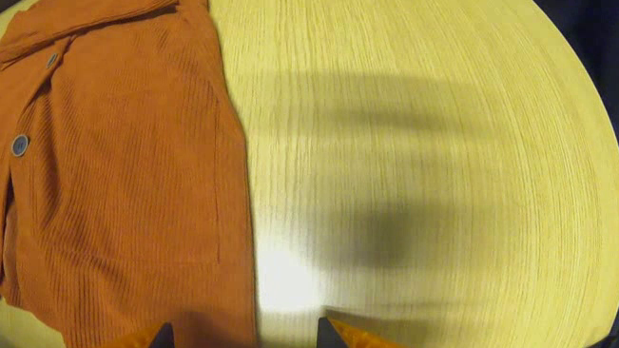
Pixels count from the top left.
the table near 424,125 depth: 8 inches
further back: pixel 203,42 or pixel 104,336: Pixel 203,42
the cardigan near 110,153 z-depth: 8 inches
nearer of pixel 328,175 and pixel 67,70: Pixel 328,175
